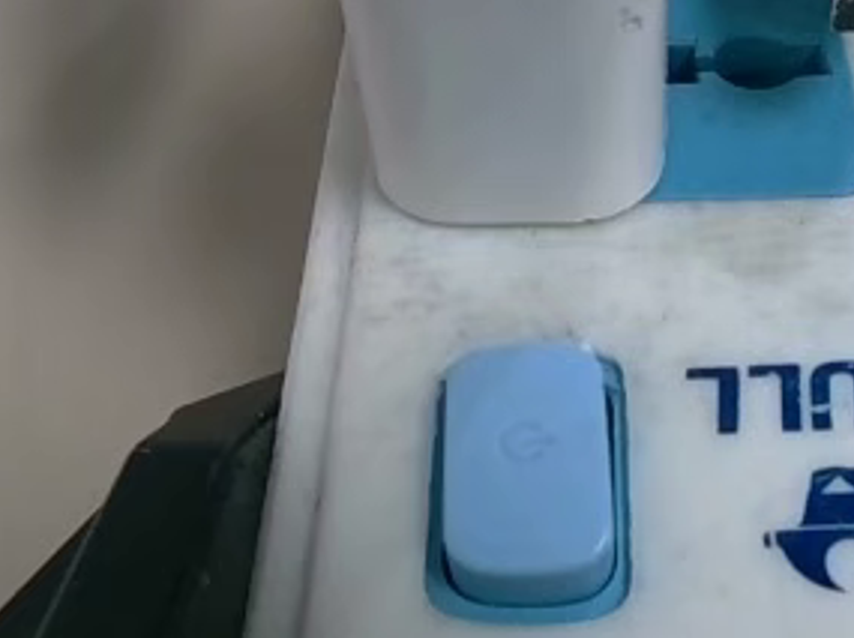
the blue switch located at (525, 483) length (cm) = 1.7
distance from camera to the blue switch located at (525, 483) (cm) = 7.4
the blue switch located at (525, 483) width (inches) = 0.4
